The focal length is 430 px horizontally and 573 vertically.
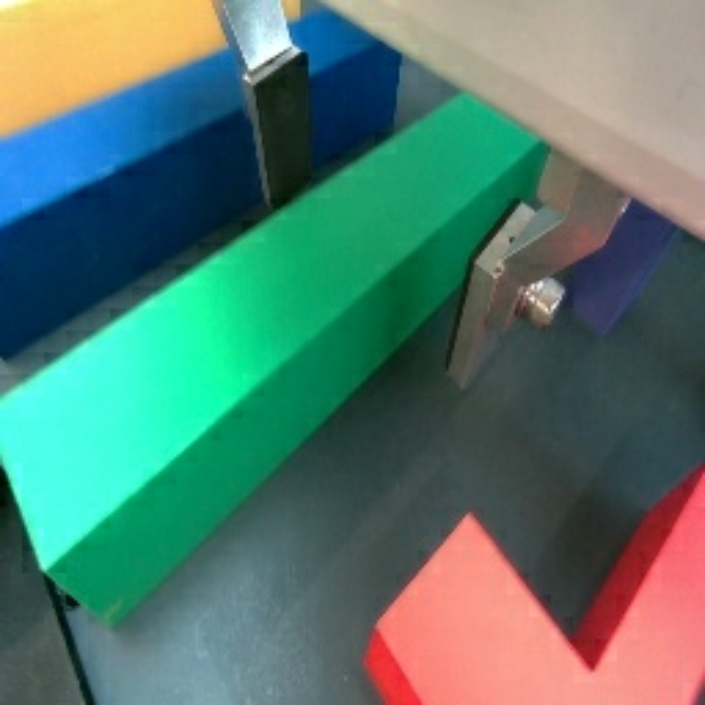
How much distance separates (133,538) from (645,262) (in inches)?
6.67

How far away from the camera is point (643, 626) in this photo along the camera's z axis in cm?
9.1

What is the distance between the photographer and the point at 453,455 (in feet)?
0.46

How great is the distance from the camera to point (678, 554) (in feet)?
0.32

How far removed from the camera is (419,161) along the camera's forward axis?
6.14 inches

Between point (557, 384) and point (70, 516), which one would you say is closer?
point (70, 516)

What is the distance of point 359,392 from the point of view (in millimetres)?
151

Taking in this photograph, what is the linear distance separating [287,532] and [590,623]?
0.272ft

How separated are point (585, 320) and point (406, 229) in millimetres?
87

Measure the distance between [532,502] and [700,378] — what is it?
86 millimetres

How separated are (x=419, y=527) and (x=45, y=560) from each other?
0.09 meters

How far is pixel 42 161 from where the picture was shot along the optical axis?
0.474ft

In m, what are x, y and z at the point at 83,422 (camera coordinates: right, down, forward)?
(-0.060, 0.012, 0.099)

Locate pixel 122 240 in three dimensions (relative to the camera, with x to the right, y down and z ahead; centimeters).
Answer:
(-8.3, -3.1, 15.9)

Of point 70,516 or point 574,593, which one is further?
point 574,593

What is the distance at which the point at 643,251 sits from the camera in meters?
0.15

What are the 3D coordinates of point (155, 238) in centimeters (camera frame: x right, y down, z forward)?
(-7.4, -3.4, 16.8)

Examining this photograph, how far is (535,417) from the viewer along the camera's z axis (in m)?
0.15

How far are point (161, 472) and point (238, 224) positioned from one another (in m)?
0.11

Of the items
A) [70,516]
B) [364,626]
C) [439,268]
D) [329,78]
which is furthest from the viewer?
[329,78]

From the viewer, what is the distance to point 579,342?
16.8 cm

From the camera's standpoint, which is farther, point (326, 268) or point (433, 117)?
point (433, 117)

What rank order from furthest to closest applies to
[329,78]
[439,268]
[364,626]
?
[329,78] → [439,268] → [364,626]
